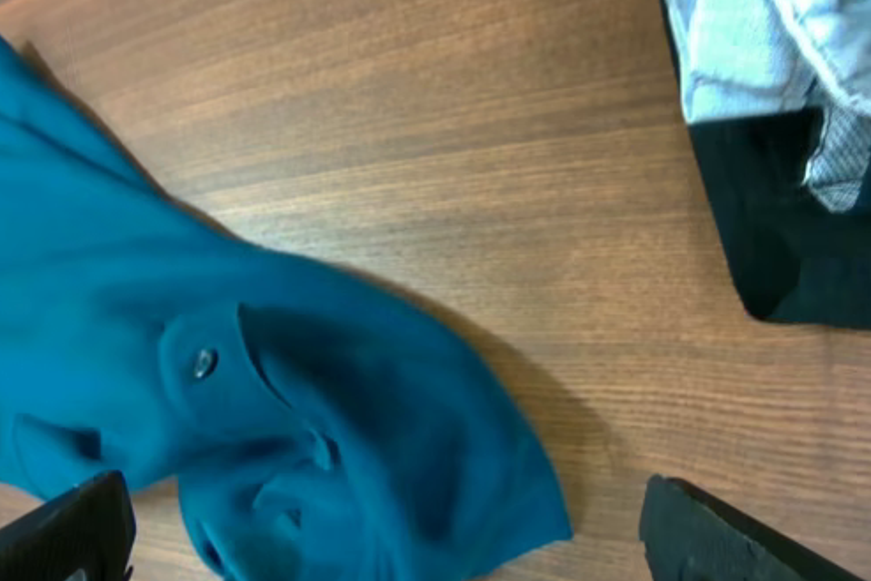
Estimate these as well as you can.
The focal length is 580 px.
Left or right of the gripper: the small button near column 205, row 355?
left
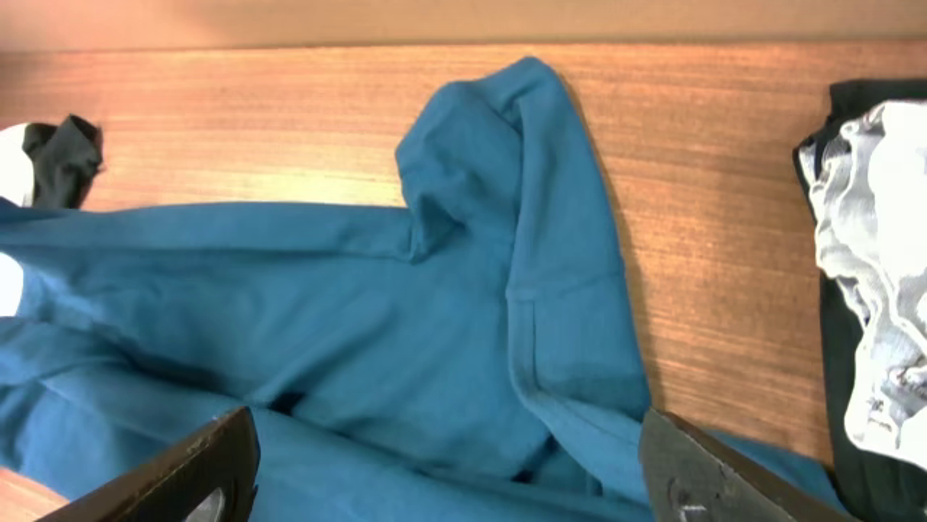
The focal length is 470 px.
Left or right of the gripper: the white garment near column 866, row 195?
right
